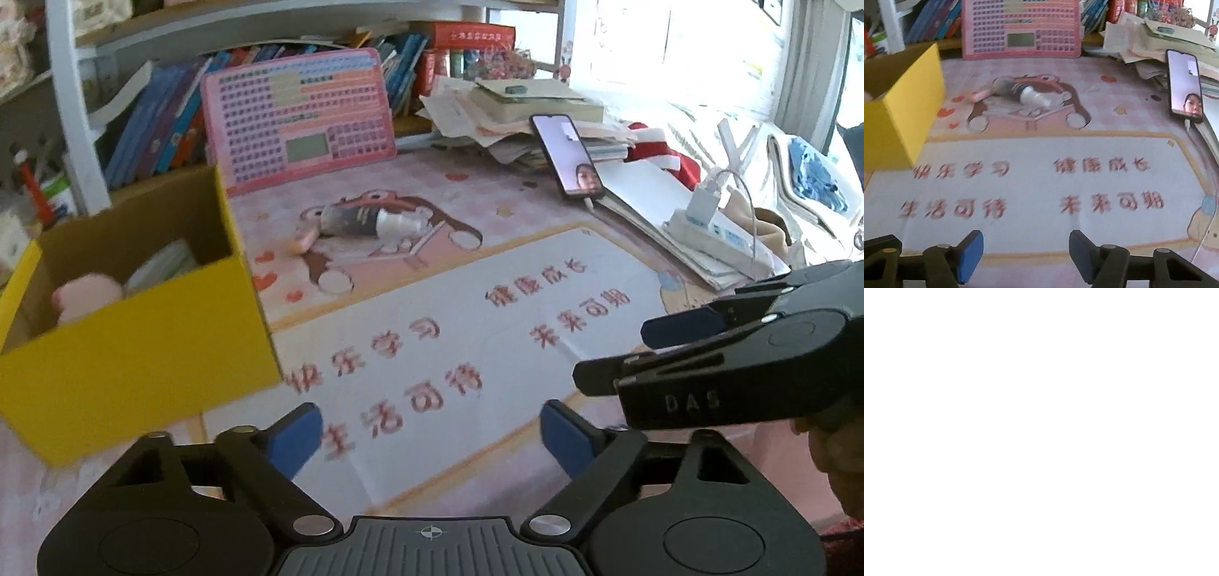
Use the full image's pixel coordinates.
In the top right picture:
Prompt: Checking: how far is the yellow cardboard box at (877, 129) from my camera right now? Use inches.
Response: 10.4

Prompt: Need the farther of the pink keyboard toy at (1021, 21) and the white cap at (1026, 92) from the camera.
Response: pink keyboard toy

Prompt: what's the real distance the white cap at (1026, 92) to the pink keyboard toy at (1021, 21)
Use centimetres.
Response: 29.8

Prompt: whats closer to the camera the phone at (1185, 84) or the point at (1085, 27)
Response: phone at (1185, 84)

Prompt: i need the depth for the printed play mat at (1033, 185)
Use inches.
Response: 11.9

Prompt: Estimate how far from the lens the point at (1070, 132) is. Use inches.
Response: 15.2

